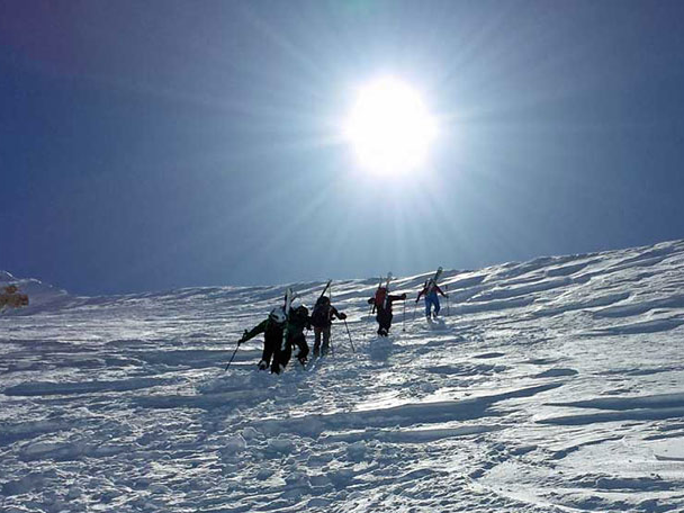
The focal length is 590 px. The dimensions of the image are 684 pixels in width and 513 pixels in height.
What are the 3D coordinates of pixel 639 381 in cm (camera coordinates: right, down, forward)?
(399, 169, 805)

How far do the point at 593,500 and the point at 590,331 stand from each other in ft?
30.7

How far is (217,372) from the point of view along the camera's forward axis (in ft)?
38.7

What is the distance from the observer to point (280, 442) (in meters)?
6.88

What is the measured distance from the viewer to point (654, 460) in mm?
5149

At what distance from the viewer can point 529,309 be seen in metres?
18.0

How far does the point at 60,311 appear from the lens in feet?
112

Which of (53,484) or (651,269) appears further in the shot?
(651,269)

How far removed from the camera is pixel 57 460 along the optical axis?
651 centimetres

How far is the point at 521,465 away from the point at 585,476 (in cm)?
65

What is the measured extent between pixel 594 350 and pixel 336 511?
25.0 ft

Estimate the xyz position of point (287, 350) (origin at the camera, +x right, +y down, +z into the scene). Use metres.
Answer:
(-1.12, 1.91, 11.86)

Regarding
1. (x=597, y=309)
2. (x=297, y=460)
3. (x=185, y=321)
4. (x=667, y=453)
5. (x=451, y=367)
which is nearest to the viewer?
(x=667, y=453)

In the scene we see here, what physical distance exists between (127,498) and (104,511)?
0.28 metres

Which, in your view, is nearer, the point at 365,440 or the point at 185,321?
the point at 365,440

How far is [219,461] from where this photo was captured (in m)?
6.38

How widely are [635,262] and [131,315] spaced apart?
857 inches

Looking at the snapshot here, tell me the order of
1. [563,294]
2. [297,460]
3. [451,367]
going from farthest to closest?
[563,294] > [451,367] > [297,460]

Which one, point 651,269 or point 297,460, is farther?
point 651,269

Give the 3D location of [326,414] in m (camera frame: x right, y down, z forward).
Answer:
(-0.21, 2.13, 7.89)

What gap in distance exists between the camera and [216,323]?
2173 cm

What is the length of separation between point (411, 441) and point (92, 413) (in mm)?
4848

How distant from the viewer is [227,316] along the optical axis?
24.3 meters
